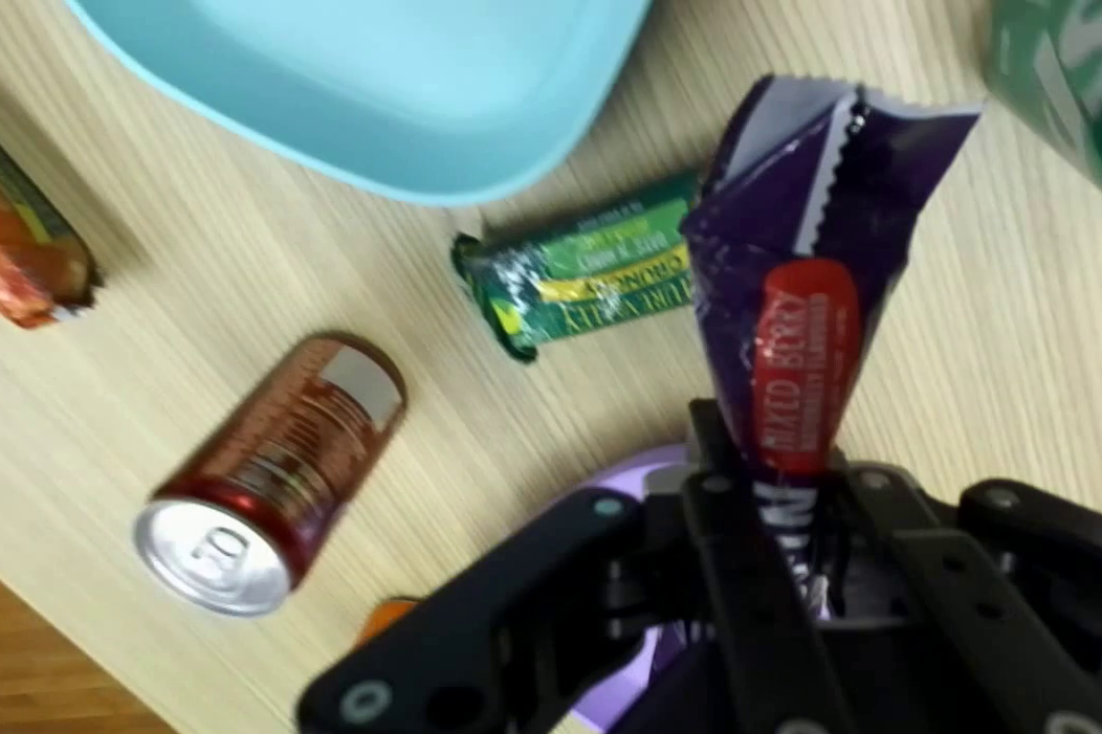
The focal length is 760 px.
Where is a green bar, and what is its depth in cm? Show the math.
Pixel: (607, 263)
Edges: (574, 215), (607, 326)
Span in pixels = sqrt((607 - 574)^2 + (326 - 215)^2) = 116 px
True span ≈ 4.1 cm
Depth = focal length * true span / span in pixels = 760 * 4.1 / 116 = 26.9 cm
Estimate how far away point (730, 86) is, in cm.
24.4
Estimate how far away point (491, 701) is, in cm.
8.2
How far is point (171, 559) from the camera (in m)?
0.257
